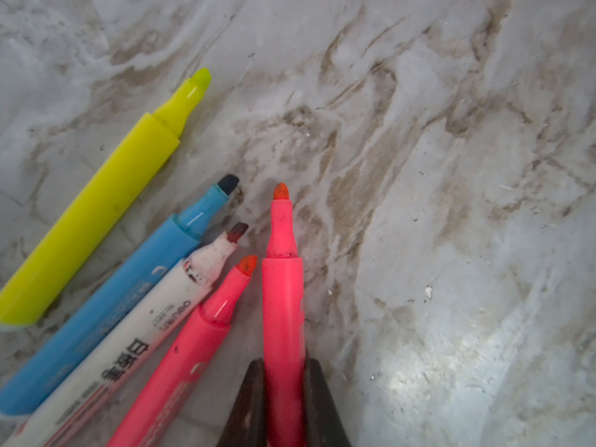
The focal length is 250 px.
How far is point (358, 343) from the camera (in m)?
0.096
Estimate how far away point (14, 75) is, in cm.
11.2
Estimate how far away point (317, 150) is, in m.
0.100
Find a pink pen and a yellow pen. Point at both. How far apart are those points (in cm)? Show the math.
Pink pen: at (170, 385), depth ≈ 8.9 cm
Yellow pen: at (20, 304), depth ≈ 9.5 cm
Difference in the image plane ≈ 6.4 cm
Depth difference = 9.5 - 8.9 = 0.6 cm
Straight-line distance = sqrt(difference in the image plane^2 + depth difference^2) = sqrt(6.4^2 + 0.6^2) = 6.4 cm
